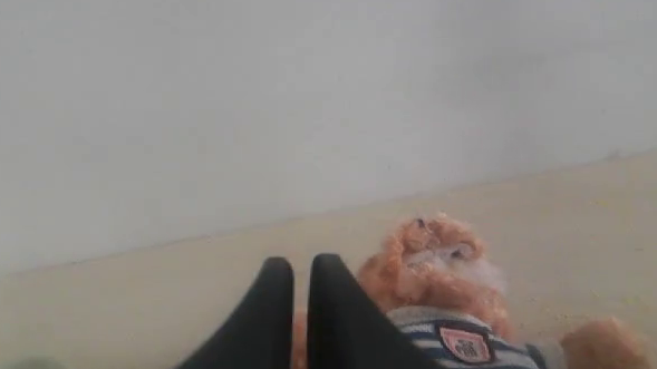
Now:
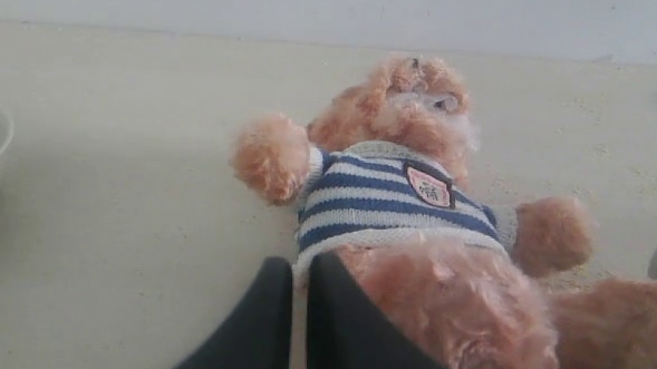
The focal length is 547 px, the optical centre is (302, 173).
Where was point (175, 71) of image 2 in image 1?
[213, 275]
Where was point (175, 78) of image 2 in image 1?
[214, 281]
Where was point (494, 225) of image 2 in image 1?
[542, 366]
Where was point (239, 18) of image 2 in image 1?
[261, 209]
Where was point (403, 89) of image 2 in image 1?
[417, 250]
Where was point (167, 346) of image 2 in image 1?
out of view
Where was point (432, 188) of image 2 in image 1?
[469, 344]
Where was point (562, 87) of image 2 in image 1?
[579, 195]
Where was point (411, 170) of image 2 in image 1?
[443, 330]
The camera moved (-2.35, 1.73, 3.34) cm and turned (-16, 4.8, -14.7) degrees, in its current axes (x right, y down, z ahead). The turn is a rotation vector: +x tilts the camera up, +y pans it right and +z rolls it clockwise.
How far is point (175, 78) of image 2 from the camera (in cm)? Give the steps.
Match in image 1: (214, 281)
Lens distortion: small
With the camera's turn undone = (214, 281) rotated by (16, -4.8, 14.7) degrees = (162, 97)
Disparity in y = 97 - 78 = 19 px
Pixels from centre = 97 - 173 = -76 px
Depth = (focal length × move down - pixels from centre × move ahead) / disparity = (547 × 1.73 - (-76) × 3.34) / 19 = (946.31 - (-253.84)) / 19 = 1200.15 / 19 = 63.2 cm
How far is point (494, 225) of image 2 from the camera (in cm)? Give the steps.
Match in image 1: (542, 366)
Lens distortion: small
With the camera's turn undone = (542, 366) rotated by (16, -4.8, 14.7) degrees = (443, 247)
Disparity in x = 443 - 494 = -51 px
Pixels from centre = 443 - 302 = 141 px
Depth = (focal length × move right - pixels from centre × move ahead) / disparity = (547 × (-2.35) - 141 × 3.34) / (-51) = (-1285.45 - 470.94) / (-51) = -1756.39 / (-51) = 34.4 cm
